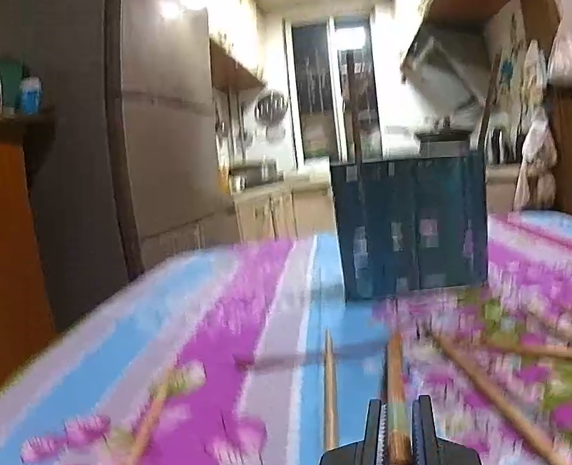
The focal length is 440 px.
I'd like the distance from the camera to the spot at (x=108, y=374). The picture puts the spot at (x=108, y=374) at a depth of 1.1 feet.
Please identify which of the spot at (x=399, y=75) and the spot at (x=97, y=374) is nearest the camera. The spot at (x=399, y=75) and the spot at (x=97, y=374) differ in depth, and the closer of them is the spot at (x=97, y=374).
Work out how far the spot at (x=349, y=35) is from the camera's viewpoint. The estimated depth of the spot at (x=349, y=35) from the camera is 12.0 feet.
